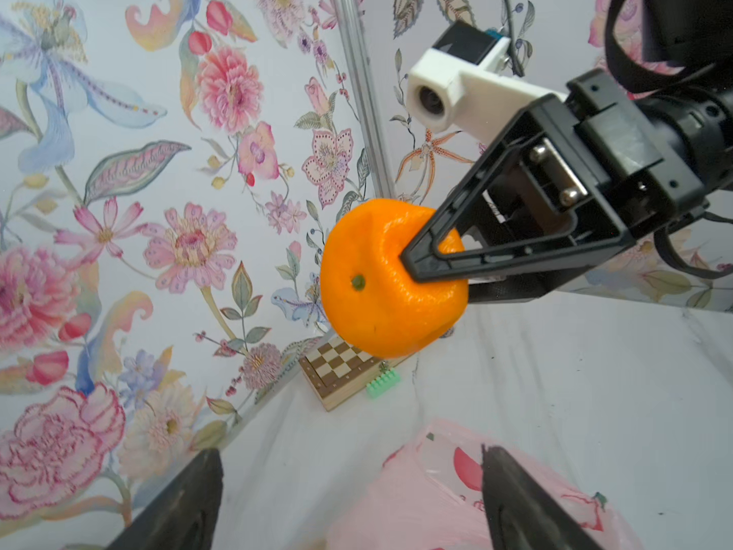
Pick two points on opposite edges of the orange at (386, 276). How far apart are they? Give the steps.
Actual size ≈ 6.8 cm
Edge pixels: (355, 208), (420, 348)
Size in the image = √((420 - 355)² + (348 - 208)²) = 154 px
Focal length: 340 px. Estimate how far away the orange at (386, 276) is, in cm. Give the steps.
Distance = focal length · actual size / size in the image = 340 · 6.8 / 154 = 15.0 cm
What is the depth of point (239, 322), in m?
0.636
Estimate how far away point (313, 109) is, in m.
0.709
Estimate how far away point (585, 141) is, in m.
0.129
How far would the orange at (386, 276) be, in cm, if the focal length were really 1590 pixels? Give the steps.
Distance = focal length · actual size / size in the image = 1590 · 6.8 / 154 = 70.2 cm
